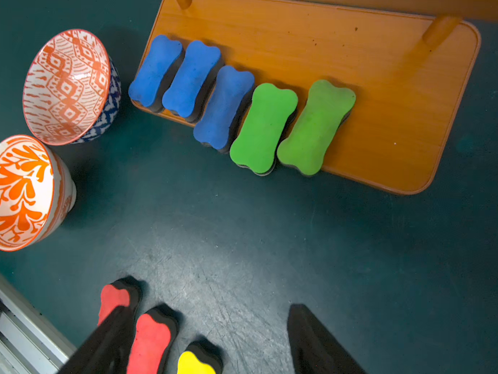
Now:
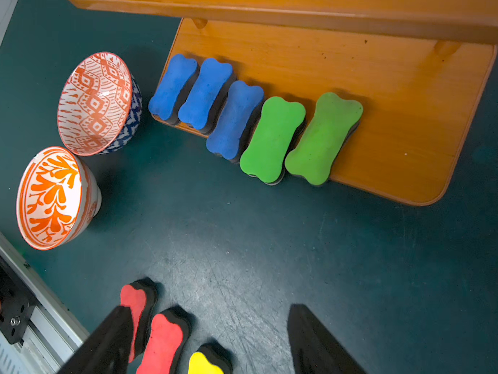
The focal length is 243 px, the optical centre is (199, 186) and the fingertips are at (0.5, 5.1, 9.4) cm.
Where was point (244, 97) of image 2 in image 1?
[233, 83]
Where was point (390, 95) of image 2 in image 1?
[381, 84]
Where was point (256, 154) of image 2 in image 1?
[247, 144]
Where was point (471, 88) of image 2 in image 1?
[457, 78]
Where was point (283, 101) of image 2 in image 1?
[274, 87]
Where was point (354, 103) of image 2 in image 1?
[347, 91]
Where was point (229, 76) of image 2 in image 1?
[217, 61]
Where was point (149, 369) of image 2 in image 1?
[135, 373]
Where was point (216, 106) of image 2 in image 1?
[203, 92]
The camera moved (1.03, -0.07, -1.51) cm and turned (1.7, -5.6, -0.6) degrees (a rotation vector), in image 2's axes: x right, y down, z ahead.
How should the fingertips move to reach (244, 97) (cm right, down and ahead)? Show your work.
Same point in image 1: (233, 83)
Lens distortion: small
With the camera's turn undone = (233, 83) rotated by (-1.7, 5.6, 0.6) degrees = (258, 90)
Disparity in x = 258 − 244 = 14 px
Pixels from centre = 258 − 199 = 59 px
Depth = (focal length × move right − pixels from centre × move ahead) ÷ disparity = (243 × 1.03 − 59 × (-1.51)) ÷ 14 = (250.29 − (-89.09)) ÷ 14 = 339.38 ÷ 14 = 24.2 cm
Right of the camera ≈ 4.5 cm
Down from the camera ≈ -8.2 cm
Offset = (right, down, depth) − fingertips = (4.5, -8.2, 24.2) − (0.5, 5.1, 9.4) = (4.0, -13.3, 14.8) cm
Between the fingers? no
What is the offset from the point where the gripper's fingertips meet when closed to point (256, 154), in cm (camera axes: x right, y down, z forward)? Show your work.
Same point in image 1: (247, 144)
Lens distortion: small
With the camera's turn undone = (247, 144) rotated by (-1.7, 5.6, 0.6) degrees = (272, 151)
Disparity in x = 272 − 256 = 16 px
Pixels from centre = 272 − 199 = 73 px
Depth = (focal length × move right − pixels from centre × move ahead) ÷ disparity = (243 × 1.03 − 73 × (-1.51)) ÷ 16 = (250.29 − (-110.23)) ÷ 16 = 360.52 ÷ 16 = 22.5 cm
Right of the camera ≈ 5.3 cm
Down from the camera ≈ -2.7 cm
Offset = (right, down, depth) − fingertips = (5.3, -2.7, 22.5) − (0.5, 5.1, 9.4) = (4.8, -7.8, 13.1) cm
Between the fingers? no
